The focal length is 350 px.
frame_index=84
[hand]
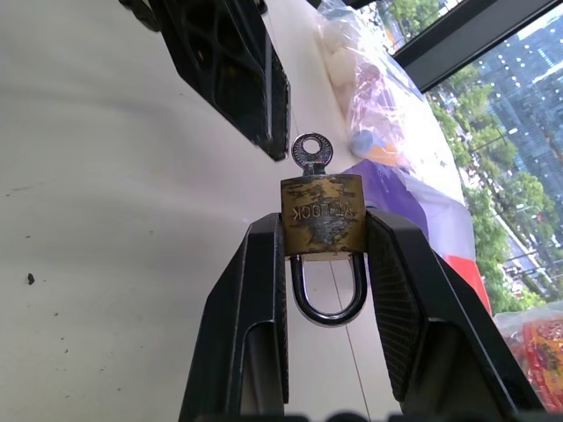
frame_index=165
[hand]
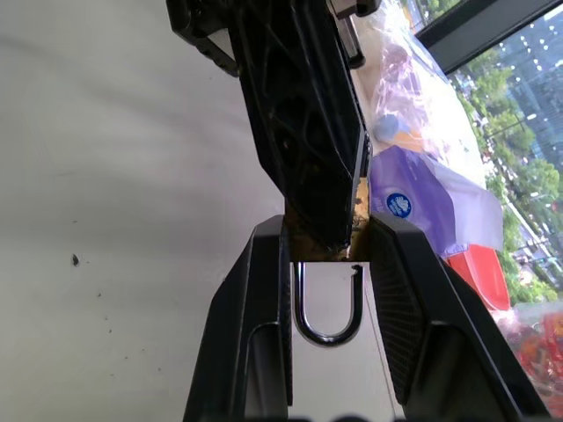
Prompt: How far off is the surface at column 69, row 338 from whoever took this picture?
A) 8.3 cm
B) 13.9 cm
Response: B) 13.9 cm

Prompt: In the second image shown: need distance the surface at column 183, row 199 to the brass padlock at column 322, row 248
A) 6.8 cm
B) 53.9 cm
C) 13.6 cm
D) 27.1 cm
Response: C) 13.6 cm

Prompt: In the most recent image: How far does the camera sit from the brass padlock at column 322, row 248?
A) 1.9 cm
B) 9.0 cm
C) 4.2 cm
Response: B) 9.0 cm

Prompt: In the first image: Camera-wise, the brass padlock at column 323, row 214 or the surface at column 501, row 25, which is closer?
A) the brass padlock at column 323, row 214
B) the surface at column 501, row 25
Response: A) the brass padlock at column 323, row 214

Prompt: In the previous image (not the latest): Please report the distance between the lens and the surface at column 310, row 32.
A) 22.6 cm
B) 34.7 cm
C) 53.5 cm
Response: C) 53.5 cm

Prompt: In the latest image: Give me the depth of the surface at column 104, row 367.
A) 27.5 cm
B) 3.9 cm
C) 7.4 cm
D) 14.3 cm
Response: D) 14.3 cm

